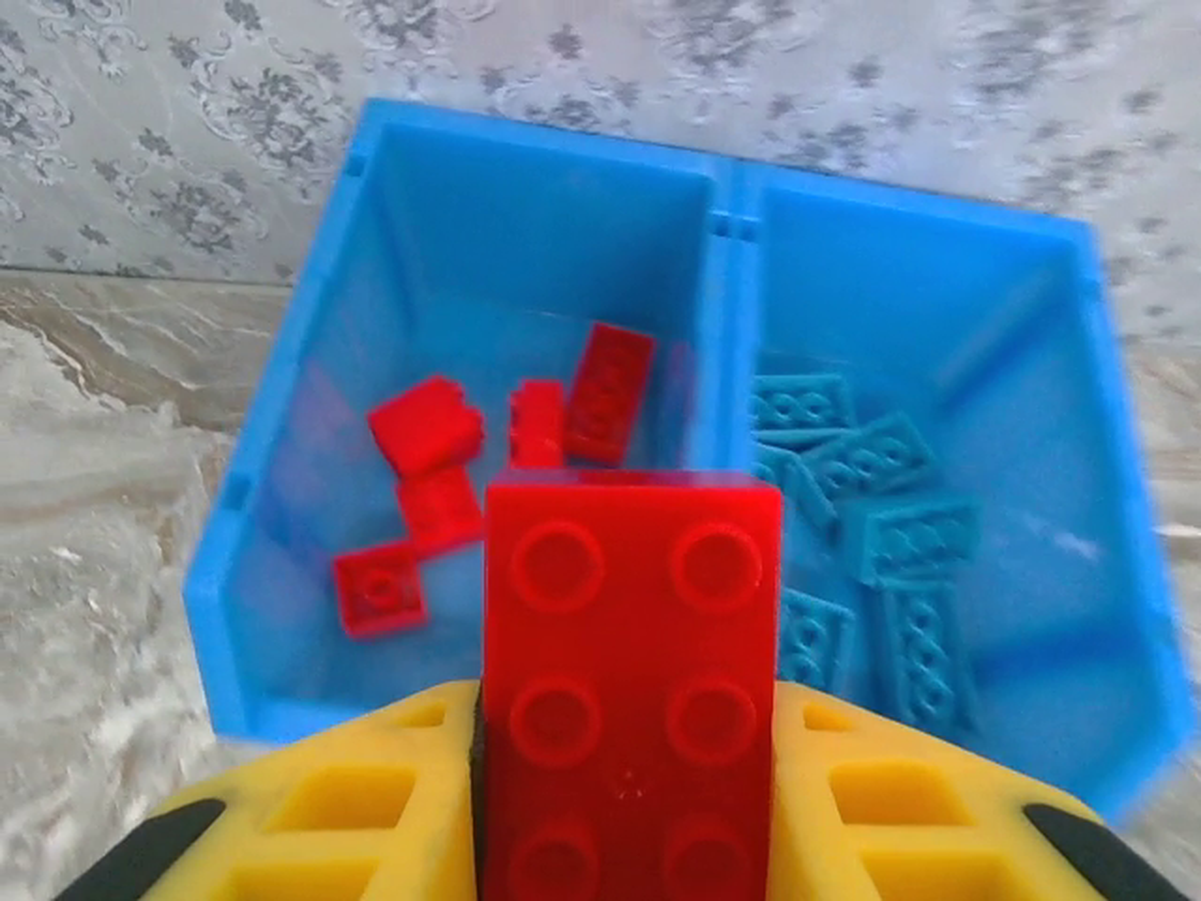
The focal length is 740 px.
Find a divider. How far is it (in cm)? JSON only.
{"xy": [723, 244], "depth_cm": 28.0}
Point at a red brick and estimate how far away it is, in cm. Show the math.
Location: (629, 674)
Opposite edges: (483, 683), (772, 691)
Size in pixels = sqrt((772 - 483)**2 + (691 - 683)**2) = 289 px
True size ~ 3.0 cm
Distance = focal length * true size / size in pixels = 740 * 3.0 / 289 = 7.7 cm
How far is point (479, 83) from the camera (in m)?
0.288
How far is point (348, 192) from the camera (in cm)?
27.3
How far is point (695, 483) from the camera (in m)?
0.077
